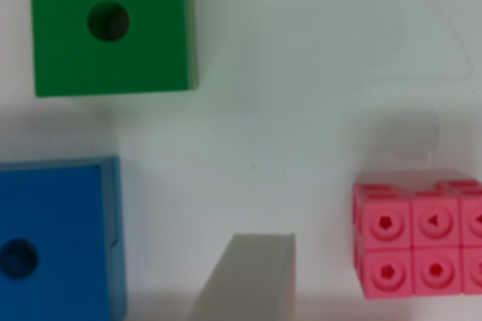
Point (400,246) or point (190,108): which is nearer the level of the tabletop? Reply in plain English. It's point (190,108).
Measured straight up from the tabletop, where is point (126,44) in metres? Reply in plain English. It's 0.029 meters up.
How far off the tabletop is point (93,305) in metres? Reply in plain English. It's 0.027 meters up.
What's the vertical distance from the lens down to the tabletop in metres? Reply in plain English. It's 0.287 meters up.
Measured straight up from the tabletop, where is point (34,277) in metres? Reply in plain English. Its height is 0.027 meters.
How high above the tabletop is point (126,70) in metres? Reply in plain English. Its height is 0.029 meters.
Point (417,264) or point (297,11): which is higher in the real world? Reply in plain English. Point (417,264) is higher.
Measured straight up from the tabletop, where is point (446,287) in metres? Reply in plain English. It's 0.038 meters up.
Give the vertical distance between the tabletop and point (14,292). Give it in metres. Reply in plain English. It's 0.027 meters up.
